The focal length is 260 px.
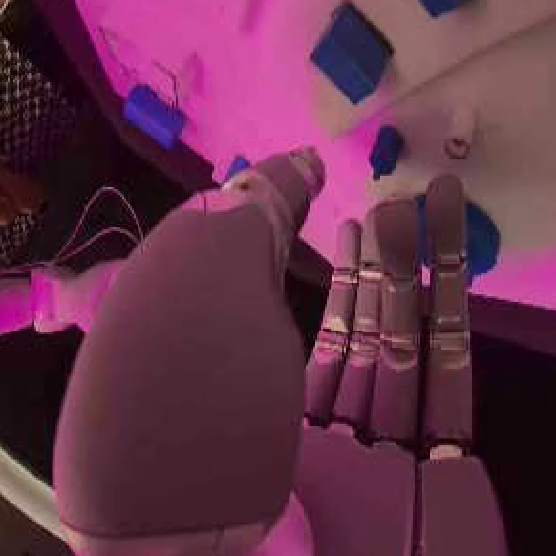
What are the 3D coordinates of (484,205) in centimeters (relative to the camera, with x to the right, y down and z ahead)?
(10.5, -2.9, 10.7)

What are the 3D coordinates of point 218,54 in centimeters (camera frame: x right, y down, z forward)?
(-3.4, -10.2, 12.5)

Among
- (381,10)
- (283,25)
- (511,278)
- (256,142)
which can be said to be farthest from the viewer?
(256,142)

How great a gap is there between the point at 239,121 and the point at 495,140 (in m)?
0.163

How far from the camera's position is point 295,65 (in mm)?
107

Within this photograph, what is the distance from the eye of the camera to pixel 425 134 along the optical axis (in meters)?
0.099

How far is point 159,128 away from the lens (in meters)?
0.213

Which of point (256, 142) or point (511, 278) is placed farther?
point (256, 142)

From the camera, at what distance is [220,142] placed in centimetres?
23.2

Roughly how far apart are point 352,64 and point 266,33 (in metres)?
0.057

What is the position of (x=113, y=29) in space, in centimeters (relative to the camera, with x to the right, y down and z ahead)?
(-10.3, -12.5, 11.5)

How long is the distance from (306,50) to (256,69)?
0.125ft

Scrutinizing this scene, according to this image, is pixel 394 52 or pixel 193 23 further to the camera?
pixel 193 23

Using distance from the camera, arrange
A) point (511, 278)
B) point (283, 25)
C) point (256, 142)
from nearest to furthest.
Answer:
point (283, 25)
point (511, 278)
point (256, 142)

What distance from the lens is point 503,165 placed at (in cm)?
8.1

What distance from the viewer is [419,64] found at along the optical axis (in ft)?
0.219

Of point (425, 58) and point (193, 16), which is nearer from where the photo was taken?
point (425, 58)

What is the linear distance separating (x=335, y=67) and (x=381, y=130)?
53 millimetres

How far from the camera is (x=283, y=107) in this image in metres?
0.138

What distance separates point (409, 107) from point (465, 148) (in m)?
0.030

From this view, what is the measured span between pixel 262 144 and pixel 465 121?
5.80 inches

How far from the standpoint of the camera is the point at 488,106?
6.7cm

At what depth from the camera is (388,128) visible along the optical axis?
109mm
